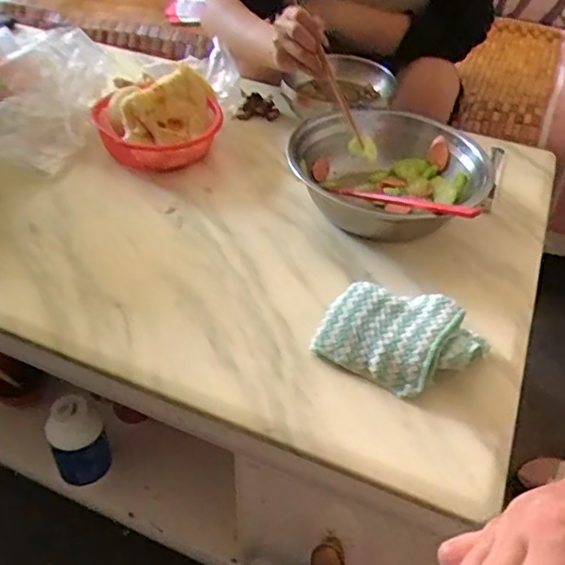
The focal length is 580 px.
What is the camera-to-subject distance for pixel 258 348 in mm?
573

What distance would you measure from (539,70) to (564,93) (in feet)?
0.367

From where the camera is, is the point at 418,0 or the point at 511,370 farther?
the point at 418,0

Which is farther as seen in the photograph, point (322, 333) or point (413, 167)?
point (413, 167)

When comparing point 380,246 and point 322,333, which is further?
point 380,246

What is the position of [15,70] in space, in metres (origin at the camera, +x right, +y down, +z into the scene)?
(-0.345, -0.274, 0.754)

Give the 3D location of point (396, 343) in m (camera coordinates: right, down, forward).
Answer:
(0.106, 0.057, 0.539)

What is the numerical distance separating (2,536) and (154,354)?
1.794 feet

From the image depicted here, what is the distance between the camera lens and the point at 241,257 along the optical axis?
2.195 feet

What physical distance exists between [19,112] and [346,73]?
18.20 inches

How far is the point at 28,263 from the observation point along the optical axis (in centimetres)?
64.4

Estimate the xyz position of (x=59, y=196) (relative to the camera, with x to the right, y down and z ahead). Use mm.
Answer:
(-276, -106, 724)

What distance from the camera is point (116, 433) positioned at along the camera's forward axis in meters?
0.787

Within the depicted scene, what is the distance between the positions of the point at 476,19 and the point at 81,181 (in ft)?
2.545

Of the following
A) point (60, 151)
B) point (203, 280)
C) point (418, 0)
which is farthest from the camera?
point (418, 0)

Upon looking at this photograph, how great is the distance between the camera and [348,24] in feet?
3.613

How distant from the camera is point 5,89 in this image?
76.2 cm

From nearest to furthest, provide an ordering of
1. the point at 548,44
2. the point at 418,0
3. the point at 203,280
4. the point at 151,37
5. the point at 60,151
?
the point at 203,280, the point at 60,151, the point at 418,0, the point at 151,37, the point at 548,44

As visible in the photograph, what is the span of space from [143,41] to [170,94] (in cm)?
69.6

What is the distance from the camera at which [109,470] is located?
2.605 feet

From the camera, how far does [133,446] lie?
2.629 ft

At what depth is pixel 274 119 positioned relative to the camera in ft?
3.023

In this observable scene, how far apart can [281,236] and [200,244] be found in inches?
3.91
